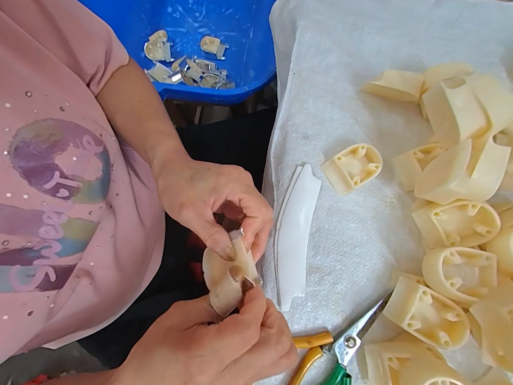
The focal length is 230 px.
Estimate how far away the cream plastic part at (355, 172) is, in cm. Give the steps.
Endpoints: (329, 181), (378, 151)
Real size ≈ 6.8 cm
Apparent size = √((378 − 329)² + (181 − 151)²) = 57 px
Distance = focal length × real size ÷ apparent size = 230 × 6.8 ÷ 57 = 27.4 cm
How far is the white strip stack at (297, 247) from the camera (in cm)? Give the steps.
Endpoints: (304, 164), (282, 311)
Real size ≈ 17.1 cm
Apparent size = √((304 − 282)² + (311 − 164)²) = 149 px
Distance = focal length × real size ÷ apparent size = 230 × 17.1 ÷ 149 = 26.4 cm
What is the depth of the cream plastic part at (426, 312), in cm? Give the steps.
Endpoints: (393, 290), (467, 339)
Real size ≈ 8.8 cm
Apparent size = √((467 − 393)² + (339 − 290)²) = 89 px
Distance = focal length × real size ÷ apparent size = 230 × 8.8 ÷ 89 = 22.7 cm
